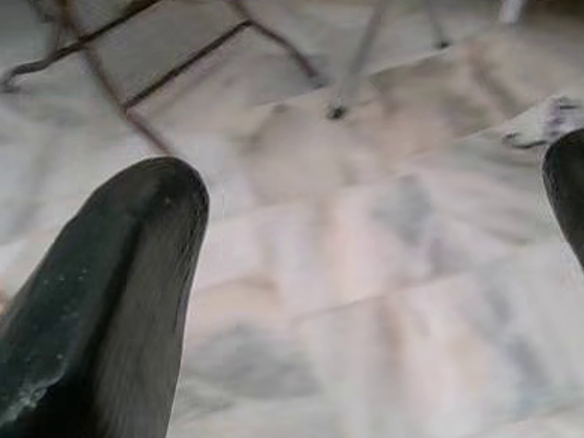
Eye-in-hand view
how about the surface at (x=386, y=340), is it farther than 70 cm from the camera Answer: yep
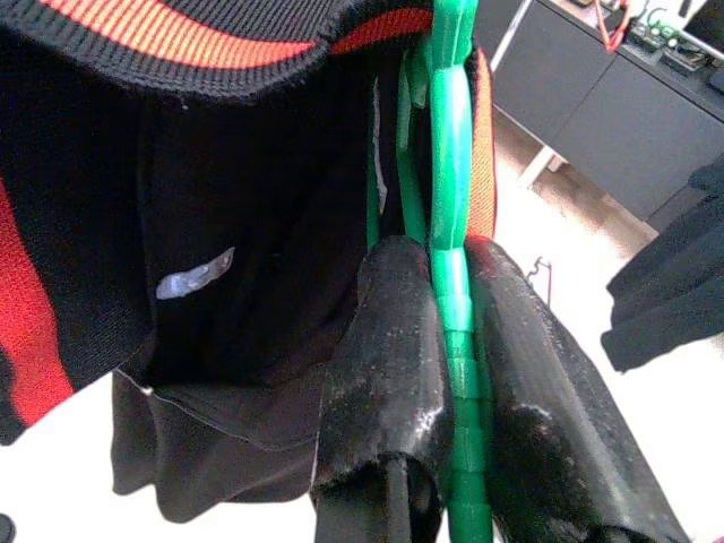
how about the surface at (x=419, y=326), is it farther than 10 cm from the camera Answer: nope
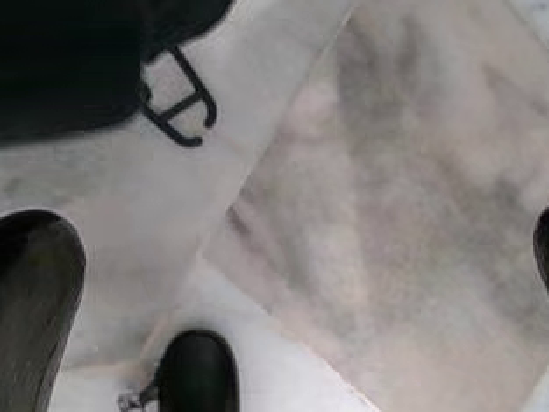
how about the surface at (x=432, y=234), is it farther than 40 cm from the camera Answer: yep
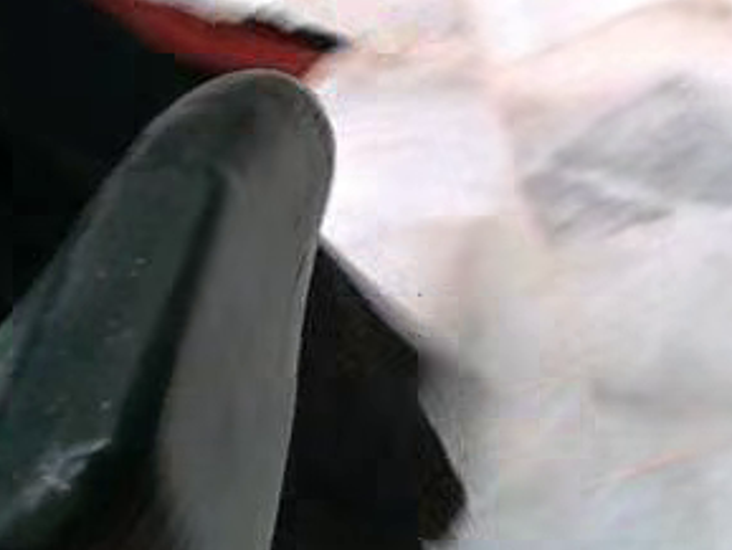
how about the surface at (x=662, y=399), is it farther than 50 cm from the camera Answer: yep
